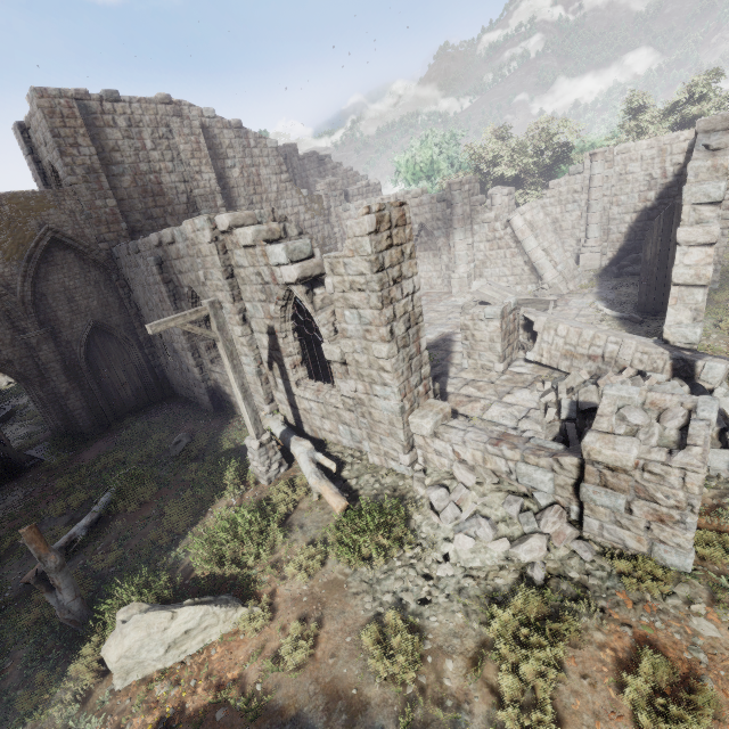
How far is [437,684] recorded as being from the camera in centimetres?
457

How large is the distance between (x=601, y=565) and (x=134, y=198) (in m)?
21.1

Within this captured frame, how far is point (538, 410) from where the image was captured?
9.25 metres

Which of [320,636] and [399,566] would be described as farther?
[399,566]

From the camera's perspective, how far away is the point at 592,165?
19.0 metres

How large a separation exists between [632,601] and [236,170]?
2328 cm

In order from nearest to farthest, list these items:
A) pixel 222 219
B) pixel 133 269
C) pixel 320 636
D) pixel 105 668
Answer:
pixel 320 636 < pixel 105 668 < pixel 222 219 < pixel 133 269

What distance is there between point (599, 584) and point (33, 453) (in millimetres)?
19961

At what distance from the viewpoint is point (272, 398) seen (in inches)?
458

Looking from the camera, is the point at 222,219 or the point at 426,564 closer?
the point at 426,564

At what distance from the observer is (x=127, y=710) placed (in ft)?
17.2

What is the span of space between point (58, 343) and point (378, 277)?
51.3 feet

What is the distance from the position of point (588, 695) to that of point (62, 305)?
1978cm

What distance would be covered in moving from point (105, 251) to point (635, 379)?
19990 mm

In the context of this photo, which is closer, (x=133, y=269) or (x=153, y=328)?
(x=153, y=328)

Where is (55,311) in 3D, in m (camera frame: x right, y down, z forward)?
(-12.77, -2.19, 15.05)

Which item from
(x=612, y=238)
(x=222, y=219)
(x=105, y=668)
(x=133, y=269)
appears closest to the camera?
(x=105, y=668)

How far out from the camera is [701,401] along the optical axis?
5098 millimetres

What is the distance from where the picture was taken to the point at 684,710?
391 cm

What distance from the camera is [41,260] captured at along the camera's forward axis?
14.6m

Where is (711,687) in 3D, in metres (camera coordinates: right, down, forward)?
(3.82, 3.55, 4.01)

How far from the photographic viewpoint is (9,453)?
552 inches

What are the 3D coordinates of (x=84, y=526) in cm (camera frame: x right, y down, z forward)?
(-722, 419, 941)
